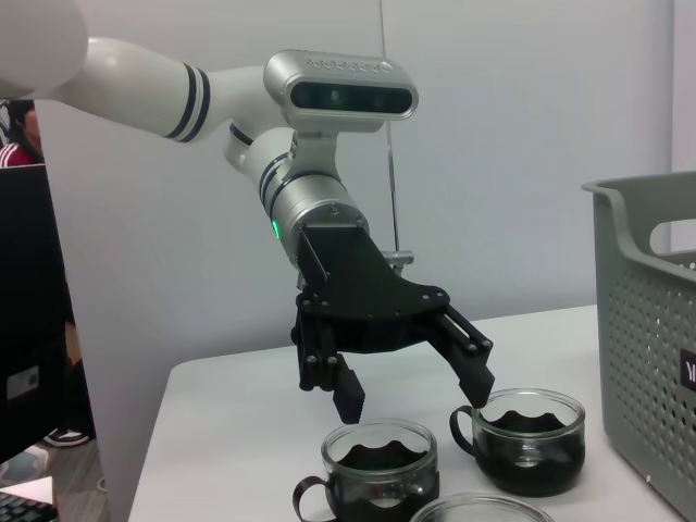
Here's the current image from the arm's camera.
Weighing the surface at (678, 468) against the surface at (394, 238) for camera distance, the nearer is the surface at (678, 468).
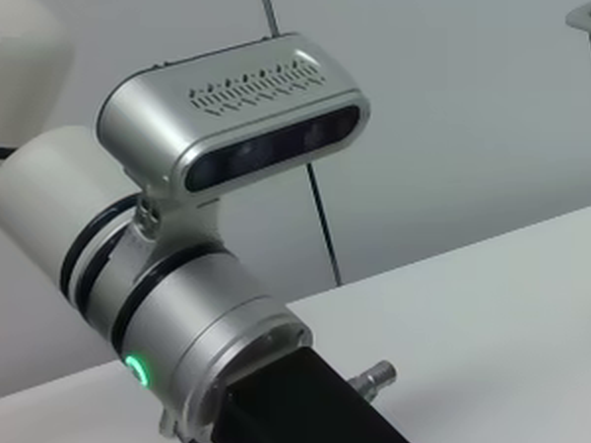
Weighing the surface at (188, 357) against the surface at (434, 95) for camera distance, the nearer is the surface at (188, 357).
